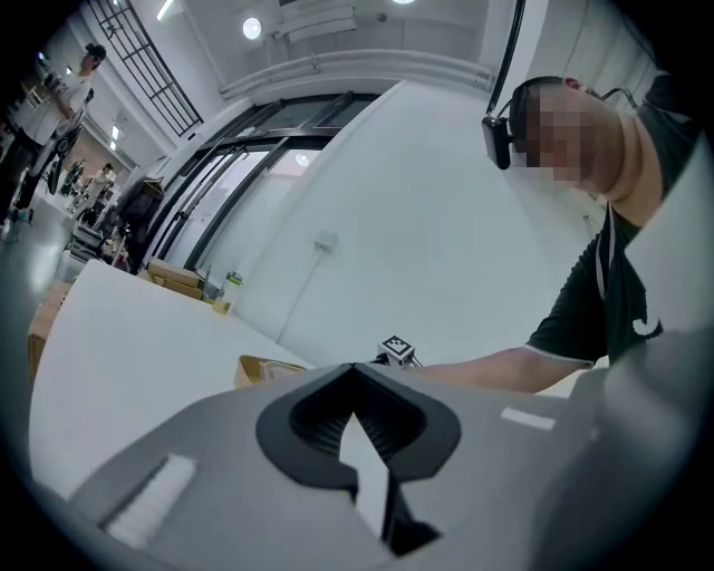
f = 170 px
distance from camera to the point at (401, 392): 6.9 centimetres
distance from camera to the point at (311, 377): 8.4 centimetres
distance from camera to the point at (259, 400): 6.1 centimetres
distance from camera to the point at (321, 388): 7.5 centimetres
distance from camera to the point at (263, 392): 6.8 centimetres
distance from camera to the point at (398, 355): 34.0 centimetres
the point at (293, 412) z distance from camera: 5.7 centimetres
